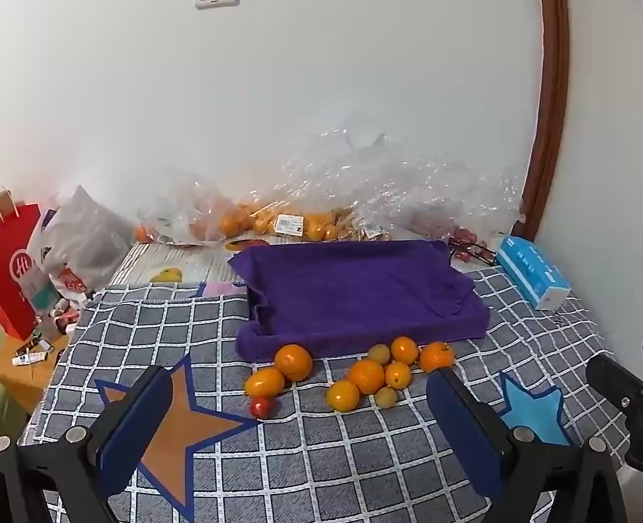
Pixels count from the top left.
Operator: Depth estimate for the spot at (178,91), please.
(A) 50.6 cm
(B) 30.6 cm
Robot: (A) 50.6 cm
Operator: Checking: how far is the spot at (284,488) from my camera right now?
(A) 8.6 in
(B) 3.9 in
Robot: (A) 8.6 in
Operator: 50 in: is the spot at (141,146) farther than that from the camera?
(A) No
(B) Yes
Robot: (A) No
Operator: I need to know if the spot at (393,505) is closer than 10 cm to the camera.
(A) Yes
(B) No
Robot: (B) No
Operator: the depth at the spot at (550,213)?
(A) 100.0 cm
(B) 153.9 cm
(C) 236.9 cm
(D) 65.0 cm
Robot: (D) 65.0 cm
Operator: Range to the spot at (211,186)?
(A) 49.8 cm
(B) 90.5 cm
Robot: (A) 49.8 cm
